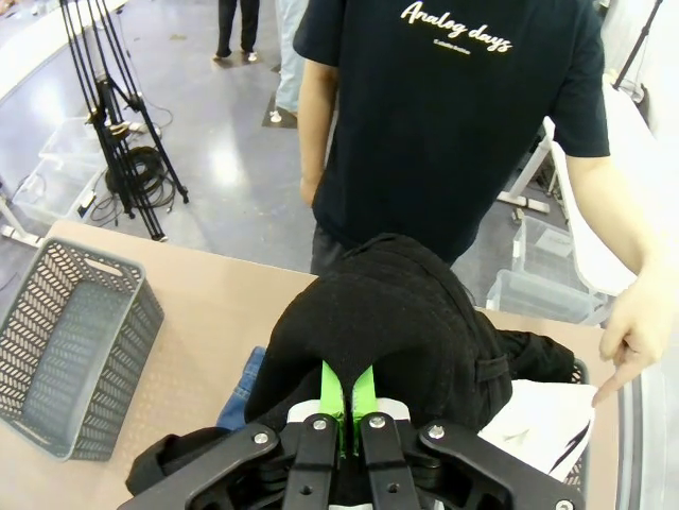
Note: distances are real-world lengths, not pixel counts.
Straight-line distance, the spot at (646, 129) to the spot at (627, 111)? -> 0.111 m
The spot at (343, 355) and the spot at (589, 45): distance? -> 0.510 m
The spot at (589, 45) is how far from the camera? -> 0.366 m
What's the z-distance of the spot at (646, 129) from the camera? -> 1.137 m
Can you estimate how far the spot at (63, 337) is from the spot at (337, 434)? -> 0.668 m
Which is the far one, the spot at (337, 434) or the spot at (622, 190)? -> the spot at (622, 190)
